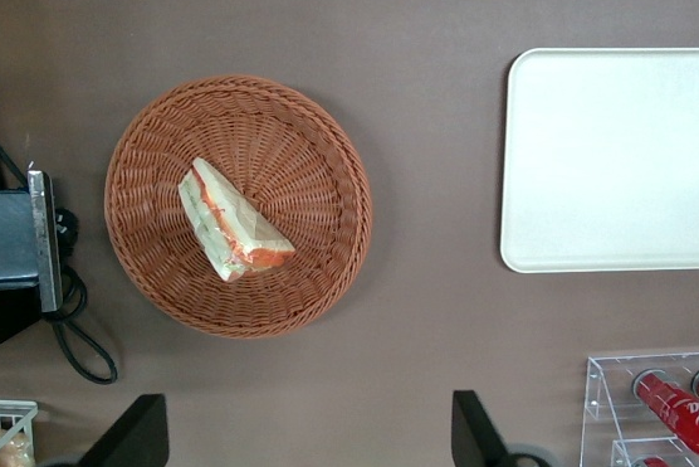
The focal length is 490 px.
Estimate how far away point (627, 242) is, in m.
0.61
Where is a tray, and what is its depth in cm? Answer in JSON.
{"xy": [640, 149], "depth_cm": 58.5}
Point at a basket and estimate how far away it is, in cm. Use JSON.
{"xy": [265, 136], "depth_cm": 55.6}
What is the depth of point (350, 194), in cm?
55.1
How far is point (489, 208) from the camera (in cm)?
59.9
